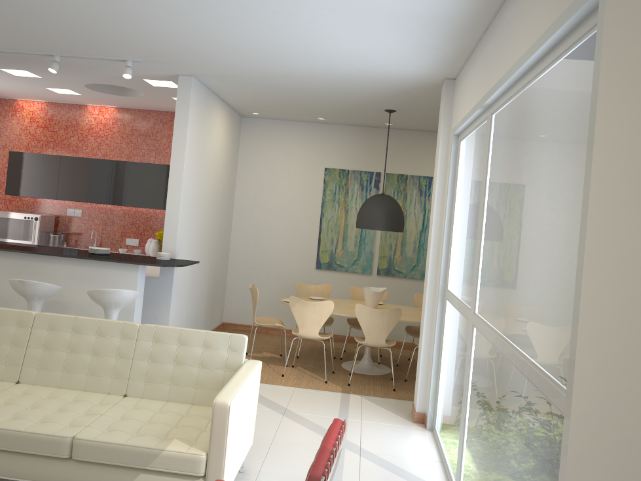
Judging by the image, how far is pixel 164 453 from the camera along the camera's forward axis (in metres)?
3.30

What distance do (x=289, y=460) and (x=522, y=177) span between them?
107 inches

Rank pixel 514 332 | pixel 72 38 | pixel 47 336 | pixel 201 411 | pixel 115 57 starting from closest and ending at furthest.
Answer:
pixel 514 332 < pixel 201 411 < pixel 47 336 < pixel 72 38 < pixel 115 57

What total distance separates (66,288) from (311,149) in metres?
4.13

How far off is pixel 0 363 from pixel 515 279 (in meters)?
3.55

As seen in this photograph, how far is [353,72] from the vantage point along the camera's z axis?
17.7 feet

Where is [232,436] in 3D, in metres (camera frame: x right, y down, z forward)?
(-0.51, 1.12, 3.40)

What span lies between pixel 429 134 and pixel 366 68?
340 cm

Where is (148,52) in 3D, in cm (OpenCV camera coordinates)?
(-162, -177, 536)

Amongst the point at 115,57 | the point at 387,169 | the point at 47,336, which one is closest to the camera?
the point at 47,336

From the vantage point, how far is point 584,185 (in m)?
1.91

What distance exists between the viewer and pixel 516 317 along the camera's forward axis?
2.84 metres

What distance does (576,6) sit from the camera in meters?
2.11

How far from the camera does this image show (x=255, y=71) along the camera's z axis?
18.7 feet

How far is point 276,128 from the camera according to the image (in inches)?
338

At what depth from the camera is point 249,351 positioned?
24.7ft

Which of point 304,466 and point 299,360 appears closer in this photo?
point 304,466

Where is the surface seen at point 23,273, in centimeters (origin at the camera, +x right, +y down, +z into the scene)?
(-292, 32, 572)

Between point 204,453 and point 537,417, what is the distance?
71.9 inches

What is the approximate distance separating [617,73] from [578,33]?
0.62 m

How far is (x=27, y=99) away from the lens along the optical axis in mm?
8893

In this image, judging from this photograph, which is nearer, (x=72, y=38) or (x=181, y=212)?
(x=72, y=38)

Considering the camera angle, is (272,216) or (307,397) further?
(272,216)
